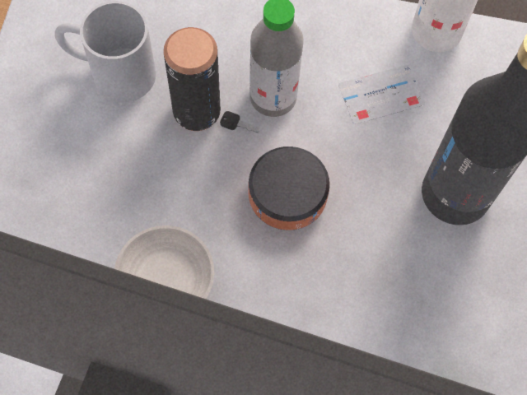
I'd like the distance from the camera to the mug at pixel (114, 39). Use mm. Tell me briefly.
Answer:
Roughly 1002 millimetres from the viewpoint.
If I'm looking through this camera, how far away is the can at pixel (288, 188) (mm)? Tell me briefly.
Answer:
Roughly 929 millimetres from the viewpoint.
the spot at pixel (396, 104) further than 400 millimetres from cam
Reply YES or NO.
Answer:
YES.
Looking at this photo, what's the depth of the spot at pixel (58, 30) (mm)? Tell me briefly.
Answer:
I'd estimate 951 millimetres.
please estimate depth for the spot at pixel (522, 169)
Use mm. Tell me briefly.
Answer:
The depth is 981 millimetres.
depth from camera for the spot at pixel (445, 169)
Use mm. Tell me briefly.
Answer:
Roughly 871 millimetres.
